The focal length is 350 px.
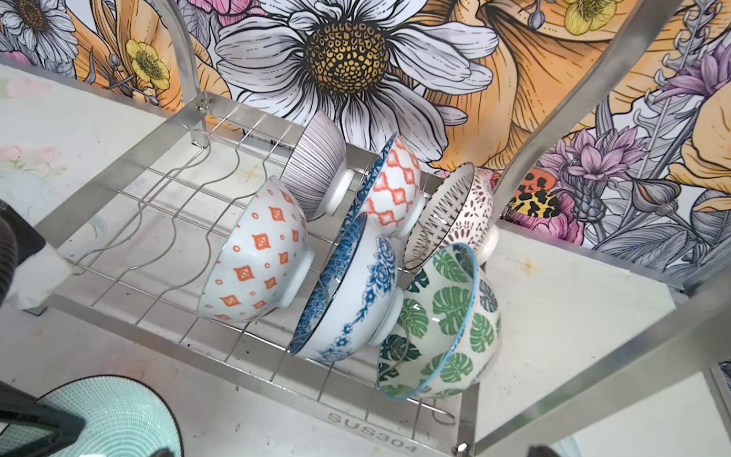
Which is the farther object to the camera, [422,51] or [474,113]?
[474,113]

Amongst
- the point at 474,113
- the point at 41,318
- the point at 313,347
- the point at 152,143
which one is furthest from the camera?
the point at 474,113

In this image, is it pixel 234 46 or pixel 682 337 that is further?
pixel 234 46

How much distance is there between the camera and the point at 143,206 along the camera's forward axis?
38.9 centimetres

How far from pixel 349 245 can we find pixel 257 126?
8.56 inches

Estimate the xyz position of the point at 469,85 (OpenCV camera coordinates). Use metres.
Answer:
(0.120, -0.153, 0.437)

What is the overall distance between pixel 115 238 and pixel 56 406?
0.618 ft

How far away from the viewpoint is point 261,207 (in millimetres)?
239

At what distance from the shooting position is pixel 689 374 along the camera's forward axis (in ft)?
0.423

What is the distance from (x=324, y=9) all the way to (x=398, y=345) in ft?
1.157

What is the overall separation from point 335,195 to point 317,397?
176 millimetres

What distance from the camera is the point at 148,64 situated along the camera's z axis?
1.675 ft

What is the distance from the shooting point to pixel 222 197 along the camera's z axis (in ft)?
1.397

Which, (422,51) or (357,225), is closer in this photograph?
(357,225)

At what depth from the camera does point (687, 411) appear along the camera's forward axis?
0.369 m

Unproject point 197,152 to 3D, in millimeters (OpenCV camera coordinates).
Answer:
(-223, -91, 468)

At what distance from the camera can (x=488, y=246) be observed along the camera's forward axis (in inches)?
13.18

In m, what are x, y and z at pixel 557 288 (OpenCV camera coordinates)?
(0.238, 0.073, 0.446)

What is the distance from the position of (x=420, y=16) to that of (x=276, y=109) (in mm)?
220

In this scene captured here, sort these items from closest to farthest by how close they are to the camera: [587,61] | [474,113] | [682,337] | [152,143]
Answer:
[682,337] → [152,143] → [587,61] → [474,113]

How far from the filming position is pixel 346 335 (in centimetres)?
22.7

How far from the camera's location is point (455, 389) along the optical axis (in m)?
0.227

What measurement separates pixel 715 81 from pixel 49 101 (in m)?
0.782
